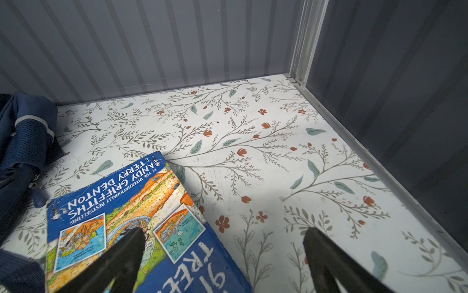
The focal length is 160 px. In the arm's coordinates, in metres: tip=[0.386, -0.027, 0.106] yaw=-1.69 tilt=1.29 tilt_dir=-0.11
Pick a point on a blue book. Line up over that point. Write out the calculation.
Blue book: at (121, 203)
Spot straight below the gripper: (228, 268)
Gap right in the image ≈ -0.119 m
Gap up in the image ≈ 0.059 m
Image right, in the arm's axes = (cos(yaw), sin(yaw)) = (cos(-1.69), sin(-1.69)) = (-0.119, -0.993)
Image up, in the arm's axes = (-sin(yaw), cos(yaw)) = (0.993, -0.119)
Move = gap right * image right + gap up * image up = -0.119 * (-0.119, -0.993) + 0.059 * (0.993, -0.119) = (0.073, 0.111) m
New position = tip + move = (0.386, -0.027) + (0.073, 0.111) = (0.459, 0.084) m
Length of the move = sqrt(0.073^2 + 0.111^2) = 0.133 m
Already lined up (within 0.02 m)? 0.133 >= 0.02, so no
